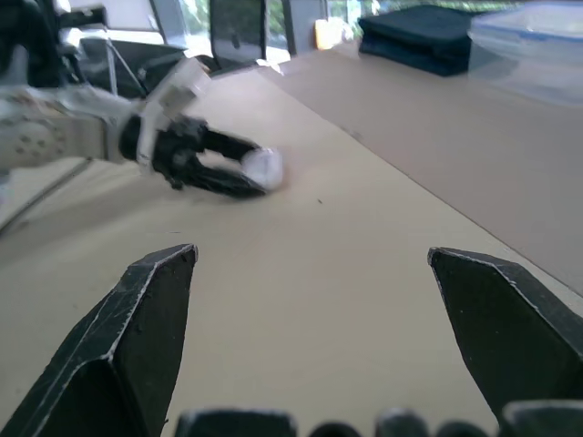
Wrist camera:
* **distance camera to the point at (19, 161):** 31.7 cm
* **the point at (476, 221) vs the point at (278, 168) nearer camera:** The point at (476, 221)
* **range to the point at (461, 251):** 8.9 cm
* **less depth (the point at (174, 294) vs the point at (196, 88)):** The point at (174, 294)
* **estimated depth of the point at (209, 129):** 35.5 cm
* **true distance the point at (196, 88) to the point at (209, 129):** 5.3 cm
